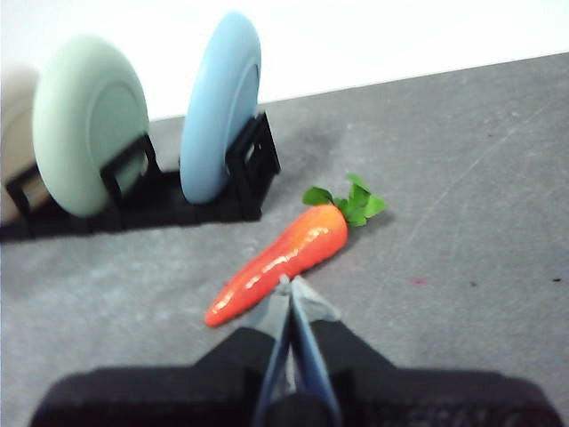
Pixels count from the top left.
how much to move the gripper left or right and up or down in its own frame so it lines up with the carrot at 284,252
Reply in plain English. Shift 5 mm to the left and 74 mm down.
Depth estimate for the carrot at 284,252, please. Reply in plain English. Looks like 321 mm.
